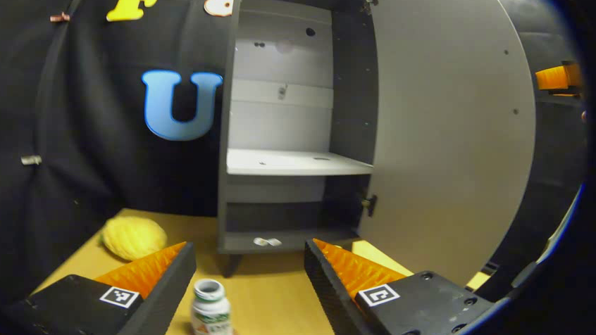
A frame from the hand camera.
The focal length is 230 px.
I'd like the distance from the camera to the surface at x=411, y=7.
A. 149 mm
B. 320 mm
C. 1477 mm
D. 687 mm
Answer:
B.
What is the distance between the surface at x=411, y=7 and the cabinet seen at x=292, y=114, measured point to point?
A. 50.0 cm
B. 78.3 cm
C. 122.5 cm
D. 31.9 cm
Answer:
A.
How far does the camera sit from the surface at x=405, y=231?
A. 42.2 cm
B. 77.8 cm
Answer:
A.
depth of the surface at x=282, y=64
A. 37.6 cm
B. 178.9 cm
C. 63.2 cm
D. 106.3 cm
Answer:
C.
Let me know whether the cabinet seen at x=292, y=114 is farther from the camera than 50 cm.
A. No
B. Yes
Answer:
B.
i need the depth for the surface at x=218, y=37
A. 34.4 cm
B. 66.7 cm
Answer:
B.
